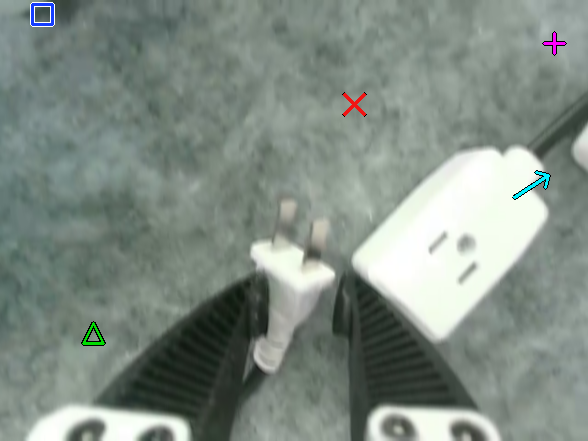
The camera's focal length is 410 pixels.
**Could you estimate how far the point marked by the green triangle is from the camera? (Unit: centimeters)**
Around 12.9 cm

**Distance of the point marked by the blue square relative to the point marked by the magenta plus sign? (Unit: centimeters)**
Around 14.7 cm

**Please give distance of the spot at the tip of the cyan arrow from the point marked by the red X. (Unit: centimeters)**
Around 6.5 cm

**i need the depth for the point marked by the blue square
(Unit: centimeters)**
Around 11.4 cm

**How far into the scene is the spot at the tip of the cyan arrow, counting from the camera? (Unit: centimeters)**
Around 13.0 cm

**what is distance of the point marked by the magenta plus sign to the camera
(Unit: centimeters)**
Around 12.3 cm

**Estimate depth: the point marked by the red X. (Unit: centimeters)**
Around 12.2 cm

